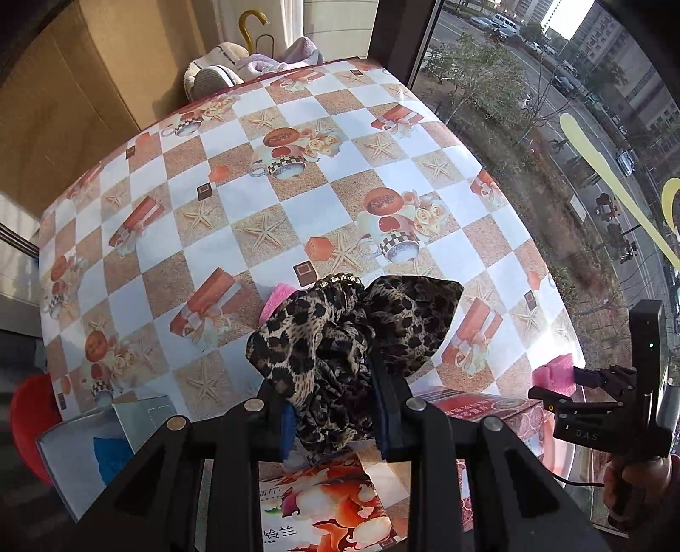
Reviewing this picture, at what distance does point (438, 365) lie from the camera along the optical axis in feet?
0.877

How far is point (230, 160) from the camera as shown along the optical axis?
0.311 meters

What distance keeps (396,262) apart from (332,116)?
10.17 inches

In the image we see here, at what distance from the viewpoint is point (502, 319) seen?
0.286 meters

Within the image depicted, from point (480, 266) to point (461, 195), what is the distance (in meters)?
0.109

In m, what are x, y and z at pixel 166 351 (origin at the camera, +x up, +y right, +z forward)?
(-0.070, -0.187, 0.245)

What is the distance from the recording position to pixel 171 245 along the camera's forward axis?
275mm

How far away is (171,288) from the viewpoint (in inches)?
10.37

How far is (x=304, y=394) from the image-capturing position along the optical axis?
85mm

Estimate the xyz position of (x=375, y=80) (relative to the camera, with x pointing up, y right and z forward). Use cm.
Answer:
(40.1, 8.0, 38.0)

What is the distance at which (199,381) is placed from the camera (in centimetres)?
24.2

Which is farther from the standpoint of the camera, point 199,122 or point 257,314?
point 199,122

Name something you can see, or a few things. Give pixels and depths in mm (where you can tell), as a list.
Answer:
- red stool [30,425]
- checkered table [306,212]: 299 mm
- grey tray [85,446]
- leopard-print fabric scrunchie [353,323]: 113 mm

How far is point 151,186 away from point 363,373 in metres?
0.385

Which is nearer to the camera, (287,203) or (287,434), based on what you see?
(287,434)

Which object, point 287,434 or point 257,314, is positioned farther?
point 257,314

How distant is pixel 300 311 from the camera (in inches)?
3.52

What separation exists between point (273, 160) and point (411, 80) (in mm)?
444
